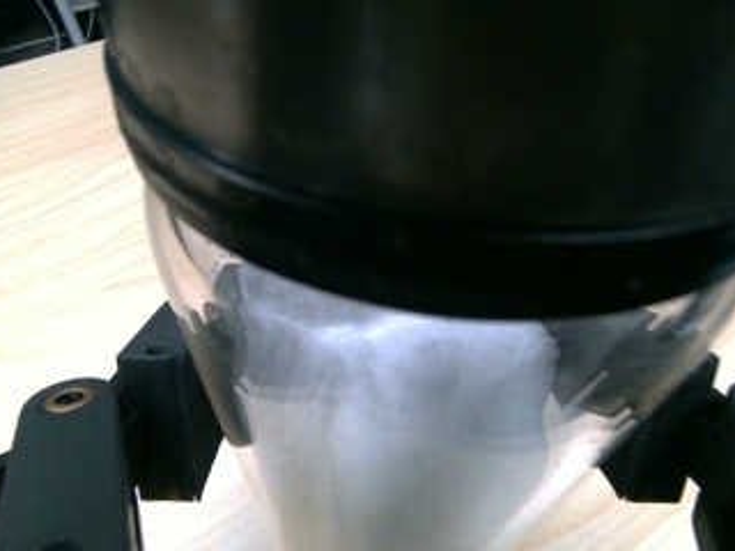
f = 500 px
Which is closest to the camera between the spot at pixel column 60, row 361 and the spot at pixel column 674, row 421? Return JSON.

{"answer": "spot at pixel column 674, row 421"}

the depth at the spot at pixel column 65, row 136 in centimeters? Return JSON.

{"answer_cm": 34.4}

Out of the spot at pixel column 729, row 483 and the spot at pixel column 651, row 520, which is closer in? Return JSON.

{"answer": "spot at pixel column 729, row 483"}

